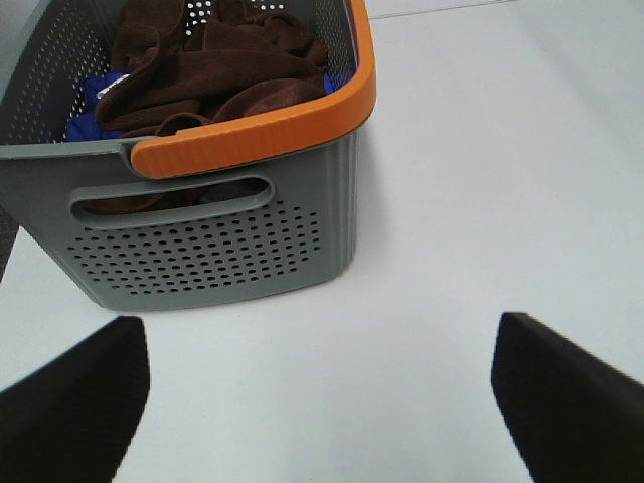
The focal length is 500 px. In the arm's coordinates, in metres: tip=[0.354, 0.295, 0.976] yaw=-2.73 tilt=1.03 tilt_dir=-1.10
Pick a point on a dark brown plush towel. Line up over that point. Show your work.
Dark brown plush towel: pixel (216, 60)
Going straight down, the gripper lands: below the image
Offset right in the image ≈ -0.099 m
Offset up in the image ≈ 0.324 m
Image right, in the arm's axes = (cos(yaw), sin(yaw)) = (cos(-2.73), sin(-2.73)) = (-0.916, -0.400)
Image up, in the arm's axes = (-sin(yaw), cos(yaw)) = (0.400, -0.916)
Move = offset right × image right + offset up × image up = -0.099 × (-0.916, -0.400) + 0.324 × (0.400, -0.916) = (0.220, -0.257) m
Goal = tip + move = (0.354, 0.295) + (0.220, -0.257) = (0.574, 0.038) m
Length of the move = √(0.220² + (-0.257)²) = 0.338 m
Lined up to begin with (within 0.02 m)? 0.338 ≥ 0.02, so no
